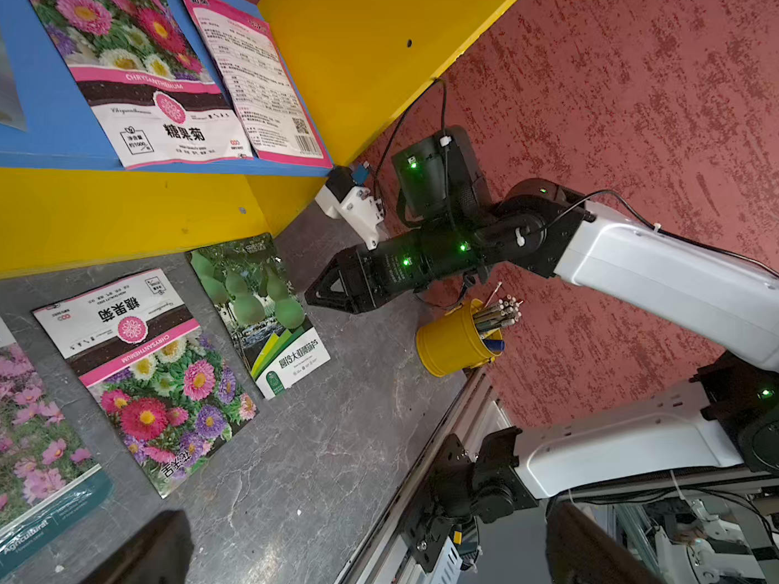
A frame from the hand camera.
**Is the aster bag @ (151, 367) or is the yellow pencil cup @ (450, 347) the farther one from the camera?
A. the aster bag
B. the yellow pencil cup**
B.

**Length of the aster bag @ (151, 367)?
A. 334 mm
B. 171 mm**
B.

